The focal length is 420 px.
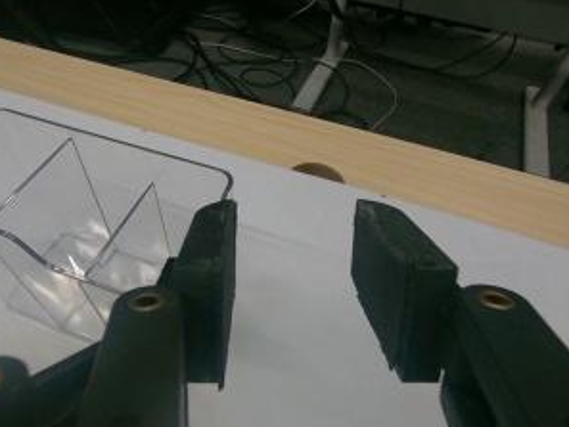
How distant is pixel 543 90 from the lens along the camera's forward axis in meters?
1.420

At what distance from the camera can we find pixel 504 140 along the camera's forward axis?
1.402 metres

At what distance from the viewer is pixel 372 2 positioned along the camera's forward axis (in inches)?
56.61

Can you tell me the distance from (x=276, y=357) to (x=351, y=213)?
0.389 ft

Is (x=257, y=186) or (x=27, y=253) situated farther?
(x=257, y=186)

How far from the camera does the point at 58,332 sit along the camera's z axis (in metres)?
0.229

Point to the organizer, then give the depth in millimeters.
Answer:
(46, 219), 217 millimeters

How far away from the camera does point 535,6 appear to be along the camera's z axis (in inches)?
51.05

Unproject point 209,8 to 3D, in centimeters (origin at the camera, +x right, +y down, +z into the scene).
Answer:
(-33.7, -92.1, 183.8)

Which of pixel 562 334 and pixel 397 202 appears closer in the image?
pixel 562 334

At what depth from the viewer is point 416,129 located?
4.615 ft

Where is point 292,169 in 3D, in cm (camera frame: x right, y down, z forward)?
(0.6, -3.8, 35.8)

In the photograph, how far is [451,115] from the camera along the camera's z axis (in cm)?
146.7

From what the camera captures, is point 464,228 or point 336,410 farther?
point 464,228

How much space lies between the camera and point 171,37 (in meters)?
1.629

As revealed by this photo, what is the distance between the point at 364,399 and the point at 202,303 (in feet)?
0.588

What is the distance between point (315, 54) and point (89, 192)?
156.7 cm

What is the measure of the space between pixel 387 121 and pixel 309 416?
1.318 m
